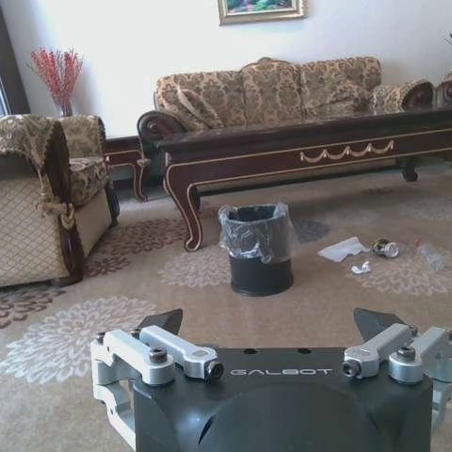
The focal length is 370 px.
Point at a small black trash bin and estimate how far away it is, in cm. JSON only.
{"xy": [255, 231], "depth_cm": 118.6}
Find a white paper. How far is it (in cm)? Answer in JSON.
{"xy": [349, 247], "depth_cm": 153.3}
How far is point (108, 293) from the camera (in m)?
1.413
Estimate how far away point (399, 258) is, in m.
1.417
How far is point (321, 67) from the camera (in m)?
3.331
